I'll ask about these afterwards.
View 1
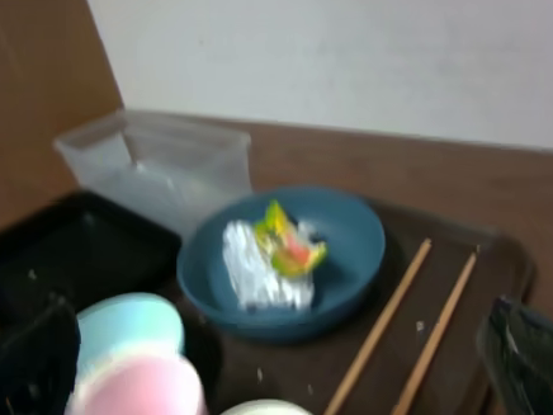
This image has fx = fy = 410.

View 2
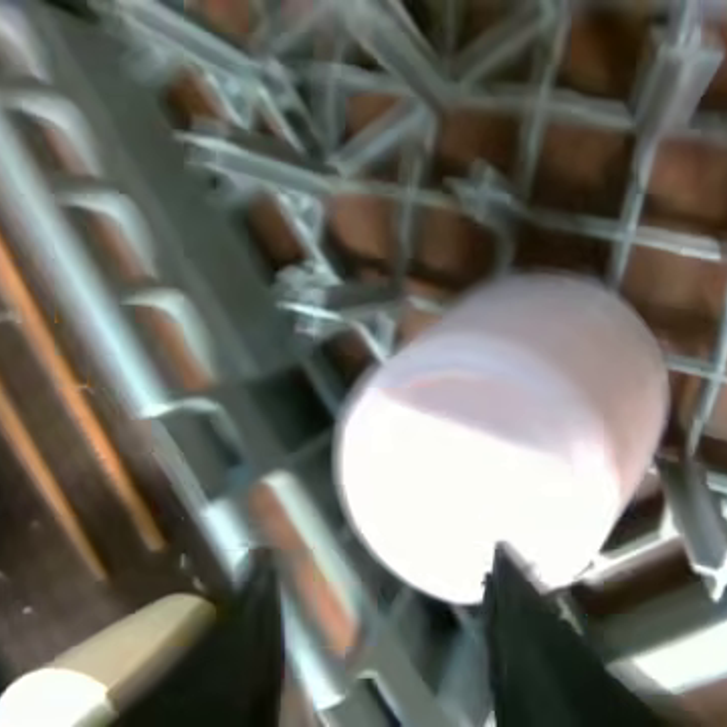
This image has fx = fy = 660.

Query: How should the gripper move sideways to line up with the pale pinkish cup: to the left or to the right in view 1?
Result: Left
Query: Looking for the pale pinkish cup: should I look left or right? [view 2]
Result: Right
